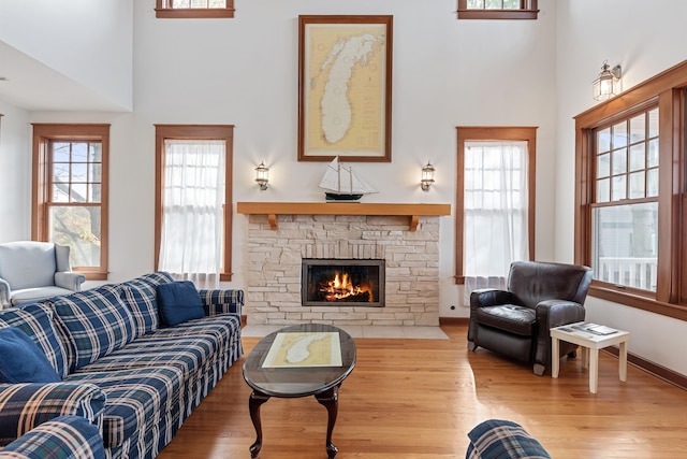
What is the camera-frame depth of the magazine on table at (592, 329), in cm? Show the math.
Edge pixels: (575, 324), (616, 333)
True size across the view ≈ 35.0 cm
Size in pixels = √((616 - 575)² + (333 - 324)²) = 42 px
Focal length ≈ 350 px
Distance = focal length × true size / size in pixels = 350 × 35.0 / 42 = 291.7 cm
